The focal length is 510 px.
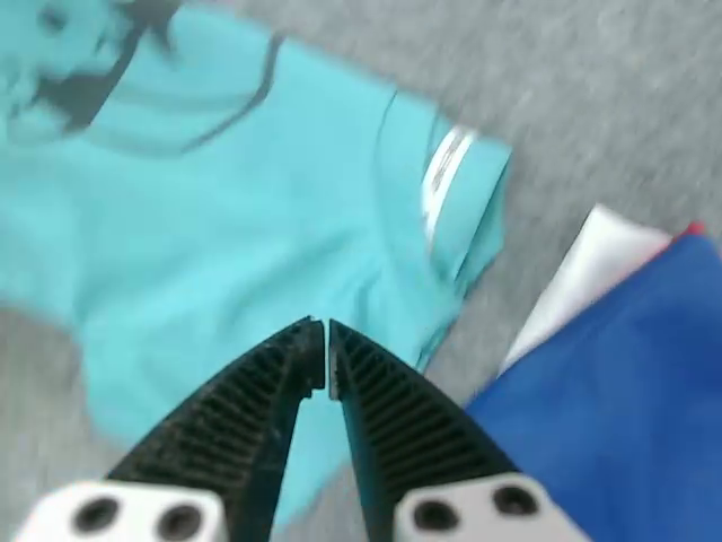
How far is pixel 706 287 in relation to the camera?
0.669 ft

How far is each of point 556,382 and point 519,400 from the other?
0.02 m

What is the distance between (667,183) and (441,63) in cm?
11.6

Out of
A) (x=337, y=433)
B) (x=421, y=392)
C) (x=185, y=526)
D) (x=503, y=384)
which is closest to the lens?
(x=185, y=526)

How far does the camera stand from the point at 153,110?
0.21 meters

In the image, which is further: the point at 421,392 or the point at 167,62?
the point at 167,62

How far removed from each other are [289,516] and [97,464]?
9.6 centimetres

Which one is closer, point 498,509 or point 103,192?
point 498,509

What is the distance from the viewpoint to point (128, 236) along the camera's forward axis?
0.22 metres

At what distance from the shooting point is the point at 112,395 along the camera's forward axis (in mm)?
238

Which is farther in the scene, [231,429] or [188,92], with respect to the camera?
[188,92]

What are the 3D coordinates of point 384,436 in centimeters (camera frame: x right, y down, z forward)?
(0.5, 3.1, 9.4)

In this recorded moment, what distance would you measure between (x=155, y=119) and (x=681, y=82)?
0.741 ft

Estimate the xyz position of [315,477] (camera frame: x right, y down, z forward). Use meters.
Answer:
(-0.020, 0.105, 0.254)

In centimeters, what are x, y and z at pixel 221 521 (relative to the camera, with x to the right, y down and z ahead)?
(-1.9, 3.6, 7.2)

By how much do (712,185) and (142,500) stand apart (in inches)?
10.27

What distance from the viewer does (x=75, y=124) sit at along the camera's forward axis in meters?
0.21

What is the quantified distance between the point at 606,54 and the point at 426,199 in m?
0.10

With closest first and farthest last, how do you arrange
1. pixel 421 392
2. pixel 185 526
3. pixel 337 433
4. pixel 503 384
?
pixel 185 526
pixel 421 392
pixel 503 384
pixel 337 433

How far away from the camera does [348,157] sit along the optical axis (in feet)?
0.72

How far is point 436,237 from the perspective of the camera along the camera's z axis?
23.0cm

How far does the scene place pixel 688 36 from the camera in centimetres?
21.9

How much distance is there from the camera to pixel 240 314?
233 millimetres
